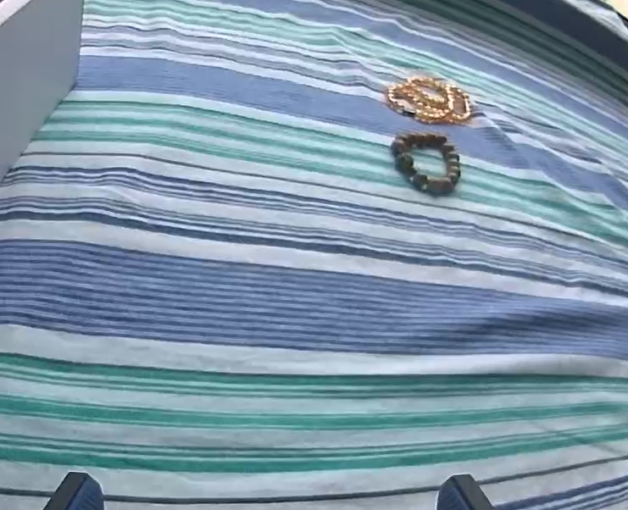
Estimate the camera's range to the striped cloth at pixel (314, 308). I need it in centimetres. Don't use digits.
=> twenty-eight centimetres
